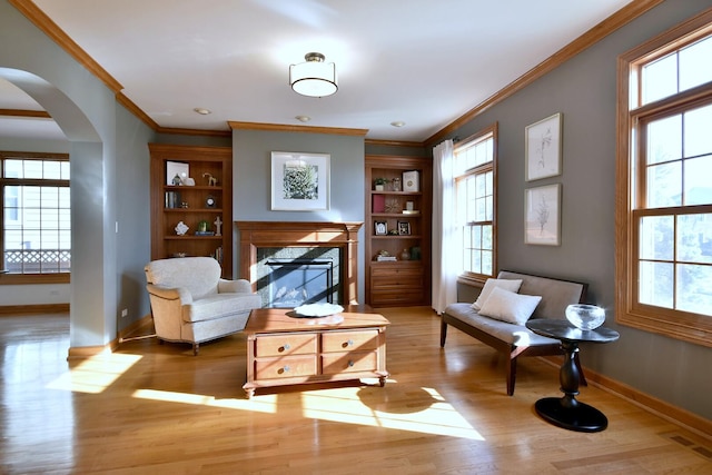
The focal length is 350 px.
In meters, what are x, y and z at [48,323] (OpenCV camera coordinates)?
(-4.12, 1.15, 4.63)

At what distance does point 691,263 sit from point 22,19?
15.2ft

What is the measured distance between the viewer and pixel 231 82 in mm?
3555

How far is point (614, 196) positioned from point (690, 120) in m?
0.61

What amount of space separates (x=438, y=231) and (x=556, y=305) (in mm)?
2404

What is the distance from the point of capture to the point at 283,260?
501 centimetres

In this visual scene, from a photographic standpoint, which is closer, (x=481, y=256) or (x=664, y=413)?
(x=664, y=413)

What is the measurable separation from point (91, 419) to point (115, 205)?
2296 mm

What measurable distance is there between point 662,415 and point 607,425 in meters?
0.42

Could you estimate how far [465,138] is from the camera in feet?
15.2

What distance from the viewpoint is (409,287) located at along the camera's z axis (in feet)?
18.6

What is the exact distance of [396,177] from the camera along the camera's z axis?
590 centimetres

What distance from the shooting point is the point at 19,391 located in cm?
261

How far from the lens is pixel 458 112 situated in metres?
4.55

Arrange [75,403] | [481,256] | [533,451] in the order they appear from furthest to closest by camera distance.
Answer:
[481,256] → [75,403] → [533,451]

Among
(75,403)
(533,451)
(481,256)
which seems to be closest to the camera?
(533,451)

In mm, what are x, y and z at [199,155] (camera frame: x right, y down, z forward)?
(-2285, -1204, 5047)

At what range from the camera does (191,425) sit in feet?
7.04

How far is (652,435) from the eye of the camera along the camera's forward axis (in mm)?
2018

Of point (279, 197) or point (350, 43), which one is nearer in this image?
point (350, 43)

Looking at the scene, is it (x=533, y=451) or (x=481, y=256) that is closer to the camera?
(x=533, y=451)

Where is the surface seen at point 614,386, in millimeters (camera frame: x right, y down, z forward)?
(1917, 1105, 2559)

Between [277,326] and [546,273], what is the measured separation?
2.52 m
